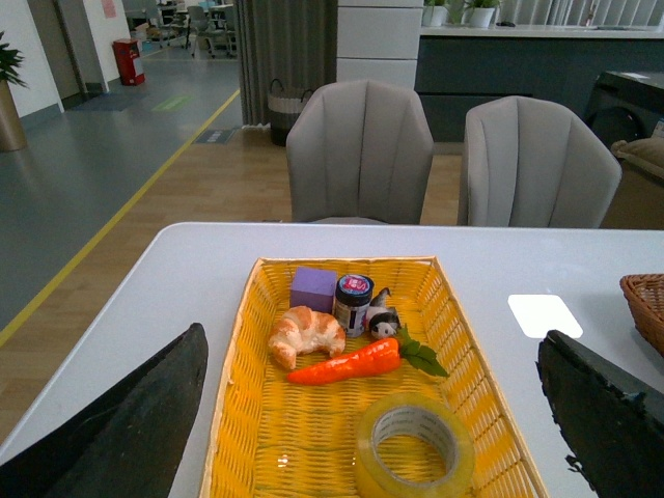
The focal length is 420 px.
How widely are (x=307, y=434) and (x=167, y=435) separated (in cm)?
40.0

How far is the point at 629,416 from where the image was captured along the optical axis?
0.073 metres

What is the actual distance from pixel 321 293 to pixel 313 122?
26.47 inches

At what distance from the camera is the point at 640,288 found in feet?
2.040

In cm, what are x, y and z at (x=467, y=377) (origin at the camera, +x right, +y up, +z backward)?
(15.8, -14.2, -47.9)

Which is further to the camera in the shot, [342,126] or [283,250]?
[342,126]

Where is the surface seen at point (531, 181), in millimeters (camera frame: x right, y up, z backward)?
(529, 195, -1088)

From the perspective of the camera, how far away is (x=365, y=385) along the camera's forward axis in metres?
0.507

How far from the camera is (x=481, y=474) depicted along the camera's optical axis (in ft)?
1.333

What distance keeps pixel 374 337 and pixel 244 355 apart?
18.4 centimetres

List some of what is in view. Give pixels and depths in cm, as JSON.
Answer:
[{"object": "tape", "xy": [413, 446], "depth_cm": 44.1}]

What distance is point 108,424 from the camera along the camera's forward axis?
0.067 meters

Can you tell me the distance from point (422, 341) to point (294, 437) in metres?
0.224

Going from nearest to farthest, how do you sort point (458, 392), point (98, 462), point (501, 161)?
point (98, 462), point (458, 392), point (501, 161)

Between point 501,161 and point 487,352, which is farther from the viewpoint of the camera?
point 501,161

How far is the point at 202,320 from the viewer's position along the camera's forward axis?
0.620m

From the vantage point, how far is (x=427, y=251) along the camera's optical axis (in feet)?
2.621

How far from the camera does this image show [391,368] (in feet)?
1.678
